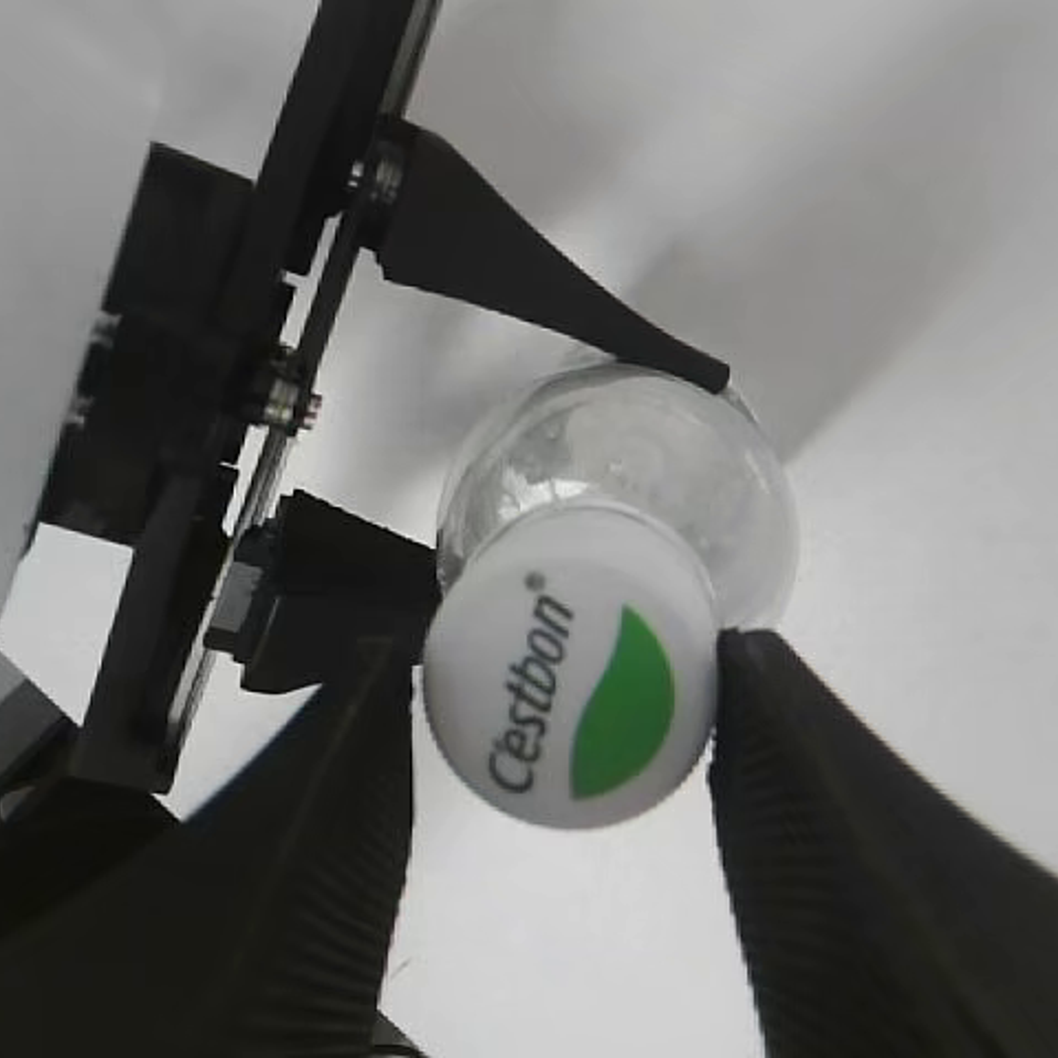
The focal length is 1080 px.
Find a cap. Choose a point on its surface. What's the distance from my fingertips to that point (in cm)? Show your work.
Where the fingertips would meet: pixel (563, 715), depth ≈ 12.1 cm
Cap: pixel (571, 640), depth ≈ 11.1 cm
Ahead = object depth − fingertip depth = 11.1 − 12.1 = -1.0 cm
Right of the fingertips ≈ 0.1 cm
Down from the fingertips ≈ -1.0 cm
Distance = √(ahead² + right² + down²) = √((-1.0)² + 0.1² + (-1.0)²) = 1.4 cm
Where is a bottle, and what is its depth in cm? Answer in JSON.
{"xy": [620, 527], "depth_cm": 11.7}
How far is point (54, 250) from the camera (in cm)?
10.4
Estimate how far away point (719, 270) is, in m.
0.276
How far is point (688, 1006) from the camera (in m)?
0.310
